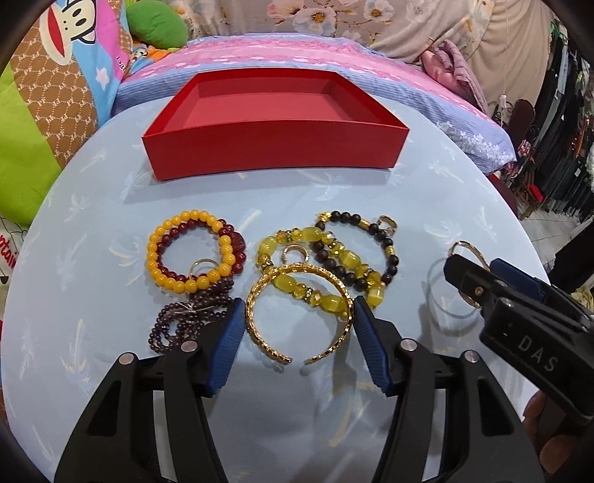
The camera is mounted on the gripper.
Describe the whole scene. A round table with a pale blue cover holds beaded bracelets, rings and an open red box, while a black gripper with blue pads holds a gold bangle in front. Behind the table is a bed with pink and blue striped bedding and a floral backdrop. Colourful fabric is on the left and dark clothes hang on the right.
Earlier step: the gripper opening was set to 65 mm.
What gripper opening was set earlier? The gripper opening was set to 65 mm.
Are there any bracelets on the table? Yes, several beaded ones.
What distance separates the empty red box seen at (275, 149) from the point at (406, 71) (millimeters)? 955
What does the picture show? A two-jawed gripper holds a gold open bangle over a pale blue table with beaded bracelets, rings and a red box.
